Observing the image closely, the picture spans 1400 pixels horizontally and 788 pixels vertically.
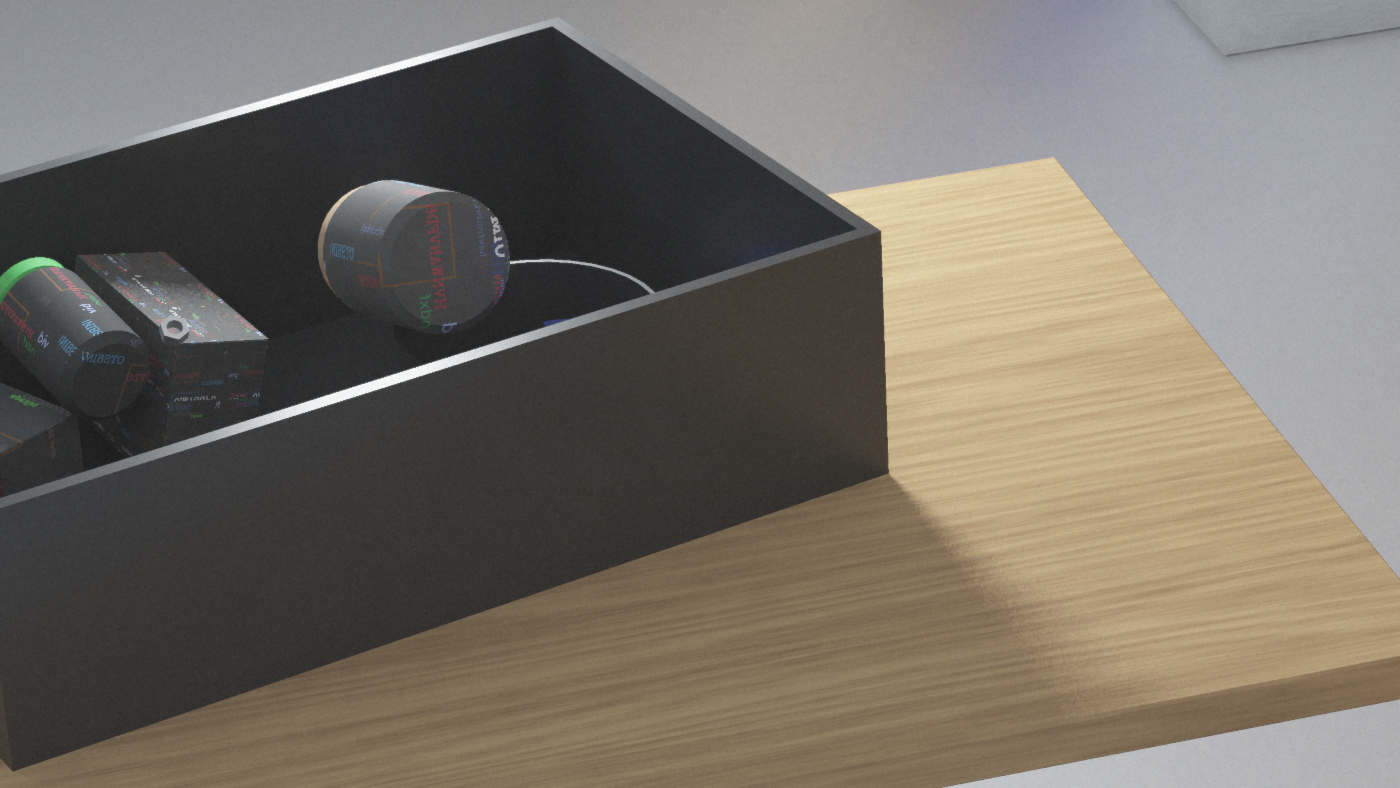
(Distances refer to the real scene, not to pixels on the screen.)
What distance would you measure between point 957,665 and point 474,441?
31.4 centimetres

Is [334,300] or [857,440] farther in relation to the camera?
[334,300]

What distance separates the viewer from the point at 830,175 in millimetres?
4934

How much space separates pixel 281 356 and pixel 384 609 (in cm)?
38.1

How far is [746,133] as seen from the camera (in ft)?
16.502

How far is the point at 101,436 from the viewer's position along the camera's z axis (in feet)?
10.441

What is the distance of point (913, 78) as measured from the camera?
201.93 inches

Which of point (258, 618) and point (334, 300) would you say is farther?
point (334, 300)

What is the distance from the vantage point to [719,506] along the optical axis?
3037 mm

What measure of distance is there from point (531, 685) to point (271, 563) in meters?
0.168

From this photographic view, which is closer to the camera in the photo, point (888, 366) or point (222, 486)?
point (222, 486)

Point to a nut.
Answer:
[174, 324]

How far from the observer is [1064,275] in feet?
10.918

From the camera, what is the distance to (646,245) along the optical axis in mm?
3282

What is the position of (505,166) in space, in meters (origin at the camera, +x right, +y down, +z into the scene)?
(-0.131, -0.154, 3.337)

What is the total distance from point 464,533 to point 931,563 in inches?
11.31

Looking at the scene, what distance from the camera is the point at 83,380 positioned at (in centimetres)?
302.9

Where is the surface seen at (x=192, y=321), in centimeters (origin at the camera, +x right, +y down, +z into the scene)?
(-31.8, -4.5, 309.3)
